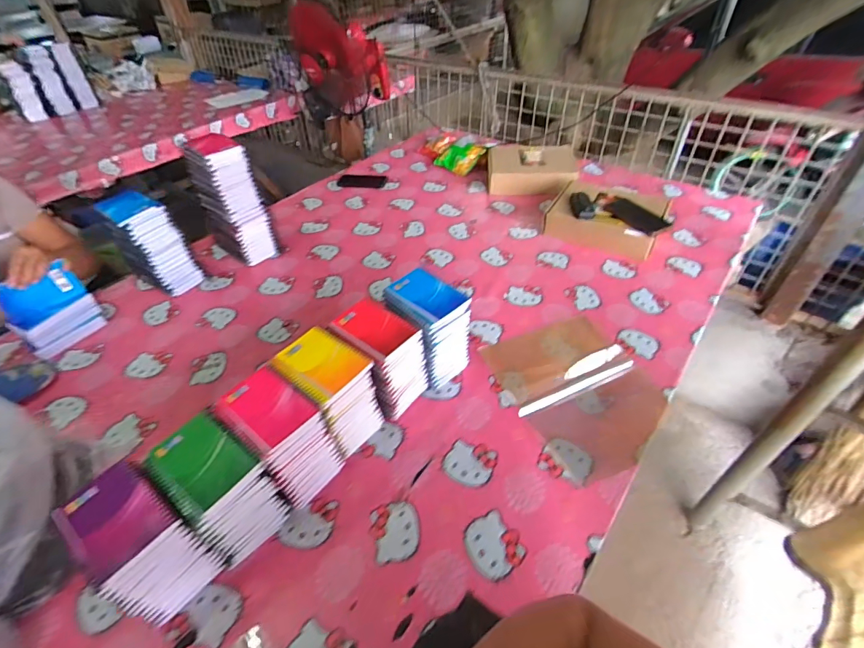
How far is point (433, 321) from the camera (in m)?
0.723
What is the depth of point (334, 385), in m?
0.636
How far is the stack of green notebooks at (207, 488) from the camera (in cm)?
57.5
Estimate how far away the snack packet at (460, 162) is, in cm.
145.6
